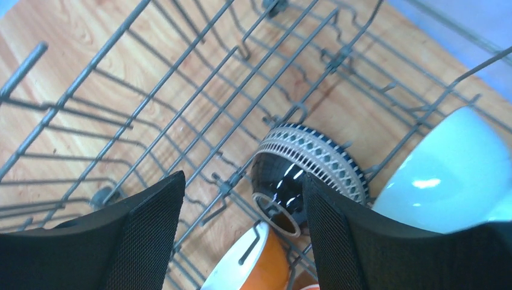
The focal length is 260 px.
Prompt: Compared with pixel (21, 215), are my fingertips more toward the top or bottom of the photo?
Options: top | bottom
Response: top

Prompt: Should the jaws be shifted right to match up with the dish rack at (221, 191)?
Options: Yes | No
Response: No

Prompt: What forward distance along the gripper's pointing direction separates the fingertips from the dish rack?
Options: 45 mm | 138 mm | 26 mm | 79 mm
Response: 79 mm

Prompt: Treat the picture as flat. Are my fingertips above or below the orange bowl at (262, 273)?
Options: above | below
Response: above

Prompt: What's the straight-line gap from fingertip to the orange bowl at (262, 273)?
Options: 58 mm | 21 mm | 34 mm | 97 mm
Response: 97 mm

